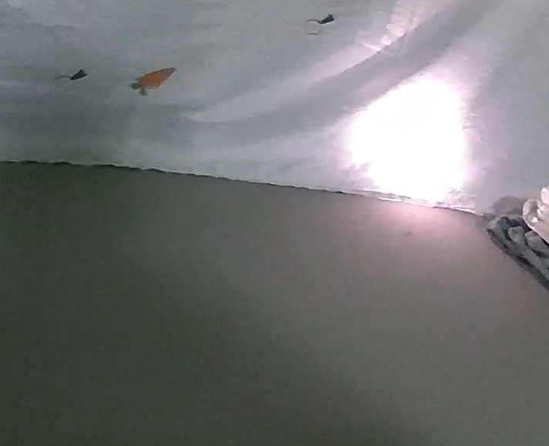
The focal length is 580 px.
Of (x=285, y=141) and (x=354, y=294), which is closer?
(x=354, y=294)

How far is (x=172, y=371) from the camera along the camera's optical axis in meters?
0.509

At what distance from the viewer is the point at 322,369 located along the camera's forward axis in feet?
1.810

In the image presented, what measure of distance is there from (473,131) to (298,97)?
33.5 cm

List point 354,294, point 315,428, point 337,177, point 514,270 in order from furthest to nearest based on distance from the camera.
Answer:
point 337,177, point 514,270, point 354,294, point 315,428

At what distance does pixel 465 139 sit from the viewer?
103.2cm

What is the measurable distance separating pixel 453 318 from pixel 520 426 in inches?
7.30

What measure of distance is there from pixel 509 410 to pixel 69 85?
0.777m

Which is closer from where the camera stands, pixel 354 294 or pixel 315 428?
pixel 315 428

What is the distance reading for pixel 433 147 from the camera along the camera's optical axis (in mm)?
1030

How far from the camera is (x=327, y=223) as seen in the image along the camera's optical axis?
87.7cm

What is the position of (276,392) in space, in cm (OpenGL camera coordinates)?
(0.3, -15.3, -50.9)

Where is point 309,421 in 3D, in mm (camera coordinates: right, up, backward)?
(33, -171, -483)

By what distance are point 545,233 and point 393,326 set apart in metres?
0.390

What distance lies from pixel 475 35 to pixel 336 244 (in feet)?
1.556

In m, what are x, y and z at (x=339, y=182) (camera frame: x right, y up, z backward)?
(0.114, 0.074, -1.018)

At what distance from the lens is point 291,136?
981 mm

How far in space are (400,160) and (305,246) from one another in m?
0.334

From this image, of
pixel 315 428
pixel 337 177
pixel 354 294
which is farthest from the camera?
pixel 337 177

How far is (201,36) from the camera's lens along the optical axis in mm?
874

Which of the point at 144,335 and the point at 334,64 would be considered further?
the point at 334,64

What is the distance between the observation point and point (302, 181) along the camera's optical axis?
100.3 cm

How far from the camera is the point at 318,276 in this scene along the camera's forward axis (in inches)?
28.41
